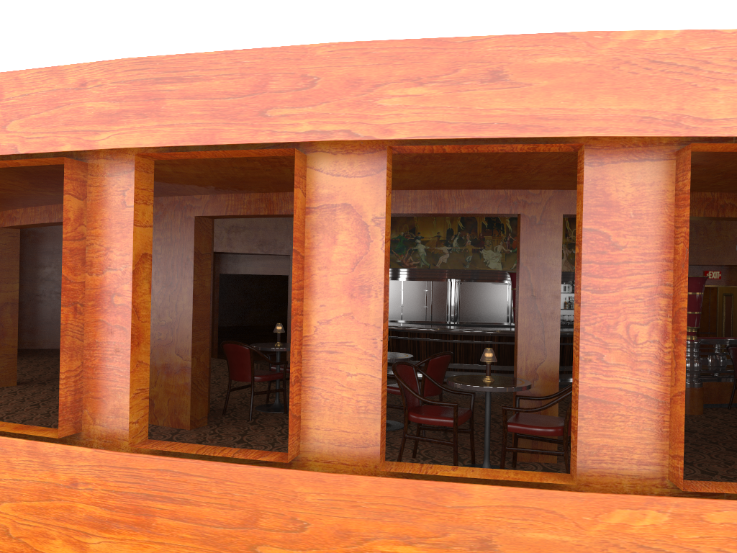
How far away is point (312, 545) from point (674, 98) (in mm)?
2435

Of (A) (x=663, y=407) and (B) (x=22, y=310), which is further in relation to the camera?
(B) (x=22, y=310)

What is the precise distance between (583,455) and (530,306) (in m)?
2.54

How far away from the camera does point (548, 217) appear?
5263 mm

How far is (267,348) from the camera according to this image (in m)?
6.95

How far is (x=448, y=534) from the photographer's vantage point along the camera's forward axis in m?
2.72

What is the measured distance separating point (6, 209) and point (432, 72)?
22.6 ft

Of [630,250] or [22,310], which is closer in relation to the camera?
[630,250]

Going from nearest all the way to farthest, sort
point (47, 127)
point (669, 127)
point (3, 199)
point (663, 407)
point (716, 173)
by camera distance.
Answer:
1. point (669, 127)
2. point (663, 407)
3. point (47, 127)
4. point (716, 173)
5. point (3, 199)

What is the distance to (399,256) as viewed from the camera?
14734 mm

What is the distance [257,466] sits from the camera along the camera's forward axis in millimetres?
2897

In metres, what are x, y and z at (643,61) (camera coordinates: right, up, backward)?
(1.12, 0.91, -2.60)

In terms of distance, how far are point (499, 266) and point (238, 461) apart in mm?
12283

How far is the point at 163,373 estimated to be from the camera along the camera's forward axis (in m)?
6.26

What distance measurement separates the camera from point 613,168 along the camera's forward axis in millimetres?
2825

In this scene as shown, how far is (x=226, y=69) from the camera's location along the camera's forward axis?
294cm

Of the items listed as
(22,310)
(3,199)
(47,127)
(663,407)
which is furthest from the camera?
(22,310)

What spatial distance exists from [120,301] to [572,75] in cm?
244

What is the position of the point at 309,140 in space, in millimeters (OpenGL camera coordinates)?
(-261, 646, -2838)

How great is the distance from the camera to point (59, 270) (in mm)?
12772

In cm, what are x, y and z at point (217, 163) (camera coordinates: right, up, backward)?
(-105, 84, -443)

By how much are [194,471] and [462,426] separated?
4.03m

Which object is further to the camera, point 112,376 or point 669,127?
point 112,376
